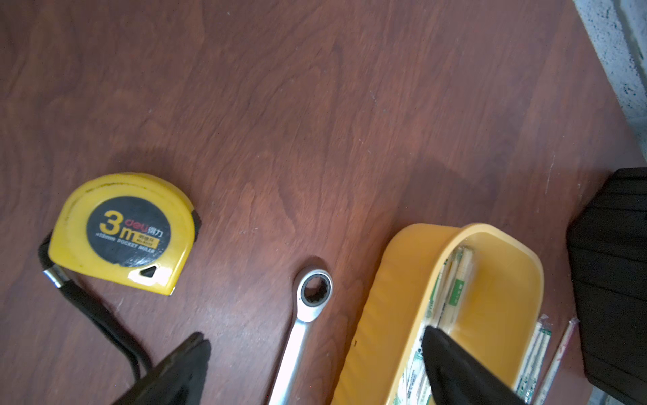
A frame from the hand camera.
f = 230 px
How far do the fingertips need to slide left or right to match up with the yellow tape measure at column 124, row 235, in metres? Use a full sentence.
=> The sideways correction needed to align the end effector with the yellow tape measure at column 124, row 235 is 0.099 metres to the left.
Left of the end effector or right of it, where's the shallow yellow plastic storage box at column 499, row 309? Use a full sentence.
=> Relative to the gripper, the shallow yellow plastic storage box at column 499, row 309 is on the right.
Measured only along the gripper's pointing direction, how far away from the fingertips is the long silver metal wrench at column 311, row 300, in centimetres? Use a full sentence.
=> The approach depth from the fingertips to the long silver metal wrench at column 311, row 300 is about 6.9 centimetres.
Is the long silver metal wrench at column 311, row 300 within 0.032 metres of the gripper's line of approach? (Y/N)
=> N
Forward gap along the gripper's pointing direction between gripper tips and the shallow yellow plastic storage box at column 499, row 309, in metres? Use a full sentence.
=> To be level with the shallow yellow plastic storage box at column 499, row 309, the gripper must still advance 0.107 metres.
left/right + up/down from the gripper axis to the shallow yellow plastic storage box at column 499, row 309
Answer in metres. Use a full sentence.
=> To center the shallow yellow plastic storage box at column 499, row 309 on the tool axis, the gripper moves 0.193 metres to the right and 0.115 metres down.
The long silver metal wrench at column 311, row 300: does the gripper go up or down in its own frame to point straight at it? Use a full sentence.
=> For pointing at the long silver metal wrench at column 311, row 300, the required vertical shift in the gripper frame is down.
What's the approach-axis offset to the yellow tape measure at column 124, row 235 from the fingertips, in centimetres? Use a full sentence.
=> The along-axis distance from the fingertips to the yellow tape measure at column 124, row 235 works out to 3.3 centimetres.
